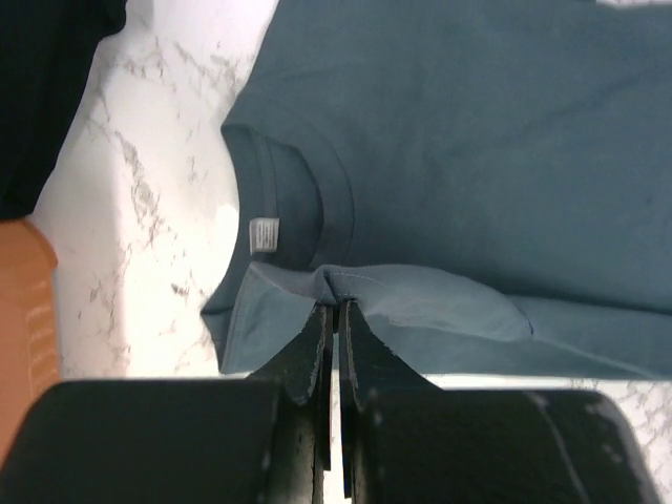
The image puts the spot at (65, 270) at a depth of 33.4 cm.
The camera depth at the spot at (162, 306) is 34.6 cm.
Measured from the camera, the closer of the spot at (65, 251) and the spot at (420, 382) is the spot at (420, 382).
Going straight from the spot at (163, 101) to the spot at (65, 270) covers 15.9 cm.
Seen from the camera, the spot at (185, 29) lies at a depth of 31.1 cm.
distance from the spot at (185, 29) to the spot at (162, 306) is roughly 22.0 cm
From where the picture was taken, the spot at (163, 101) is about 31.8 cm away.
